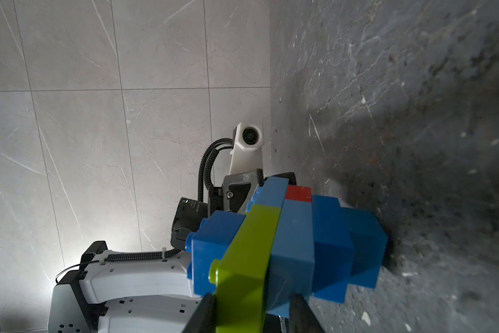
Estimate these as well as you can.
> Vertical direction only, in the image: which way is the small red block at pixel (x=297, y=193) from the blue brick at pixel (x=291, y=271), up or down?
Up.
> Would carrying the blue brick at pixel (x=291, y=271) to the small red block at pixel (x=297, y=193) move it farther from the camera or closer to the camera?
Farther.
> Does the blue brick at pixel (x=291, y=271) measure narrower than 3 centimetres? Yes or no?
Yes.
